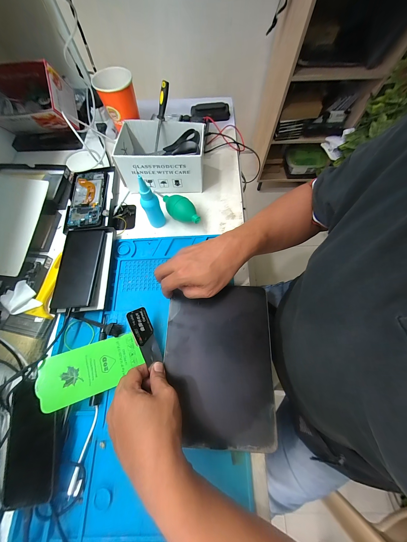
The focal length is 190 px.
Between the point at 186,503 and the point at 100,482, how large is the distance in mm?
172

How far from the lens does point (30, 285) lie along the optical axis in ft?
1.242

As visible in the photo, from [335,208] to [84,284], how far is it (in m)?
0.420

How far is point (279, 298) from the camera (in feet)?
1.722

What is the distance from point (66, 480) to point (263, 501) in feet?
0.910

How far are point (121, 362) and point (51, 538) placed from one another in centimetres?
21.6

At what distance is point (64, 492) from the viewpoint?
27.0cm

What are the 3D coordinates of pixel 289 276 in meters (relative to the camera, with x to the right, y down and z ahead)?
(0.495, 0.031, 1.124)

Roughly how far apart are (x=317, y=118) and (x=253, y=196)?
1.716ft

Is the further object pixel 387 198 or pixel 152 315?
pixel 152 315

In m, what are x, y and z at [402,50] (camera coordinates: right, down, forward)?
(0.742, -0.823, 0.725)

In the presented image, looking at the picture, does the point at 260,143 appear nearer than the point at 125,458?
No

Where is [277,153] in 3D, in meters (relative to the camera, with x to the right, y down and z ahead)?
(0.451, -0.720, 1.191)

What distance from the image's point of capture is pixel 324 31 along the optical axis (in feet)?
2.302

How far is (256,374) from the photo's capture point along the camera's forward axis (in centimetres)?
31.0

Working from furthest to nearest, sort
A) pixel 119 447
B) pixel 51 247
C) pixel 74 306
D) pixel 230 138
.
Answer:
1. pixel 230 138
2. pixel 51 247
3. pixel 74 306
4. pixel 119 447

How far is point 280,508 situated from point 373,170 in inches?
30.99

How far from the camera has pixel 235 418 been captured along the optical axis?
29.3 cm

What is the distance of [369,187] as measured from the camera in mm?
217

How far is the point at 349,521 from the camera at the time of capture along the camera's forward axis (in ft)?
1.789

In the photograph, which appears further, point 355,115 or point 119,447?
point 355,115

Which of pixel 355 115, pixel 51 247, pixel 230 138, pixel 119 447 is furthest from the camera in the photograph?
pixel 355 115

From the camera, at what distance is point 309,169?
1.172 meters
